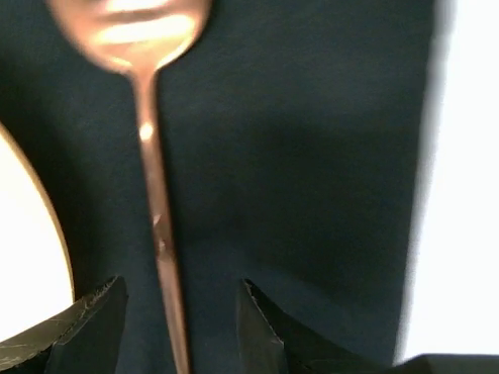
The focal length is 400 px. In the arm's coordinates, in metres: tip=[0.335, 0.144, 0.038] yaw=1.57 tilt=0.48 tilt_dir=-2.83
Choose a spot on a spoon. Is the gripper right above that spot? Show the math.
Spoon: pixel (132, 36)
Going straight down, the gripper lands at: (187, 266)
Offset right in the picture ≈ -0.015 m
Offset up in the picture ≈ 0.085 m
Picture right, in the arm's axes = (cos(yaw), sin(yaw)) = (cos(1.57), sin(1.57)) = (0.001, 1.000)
Picture up, in the arm's axes = (-sin(yaw), cos(yaw)) = (-1.000, 0.001)
Move = offset right * picture right + offset up * picture up = -0.015 * (0.001, 1.000) + 0.085 * (-1.000, 0.001) = (-0.085, -0.015) m
New position = tip + move = (0.335, 0.144) + (-0.085, -0.015) = (0.250, 0.129) m
Distance to move = sqrt((-0.085)^2 + (-0.015)^2) = 0.086 m
Lined up (within 0.02 m)? 0.086 >= 0.02, so no
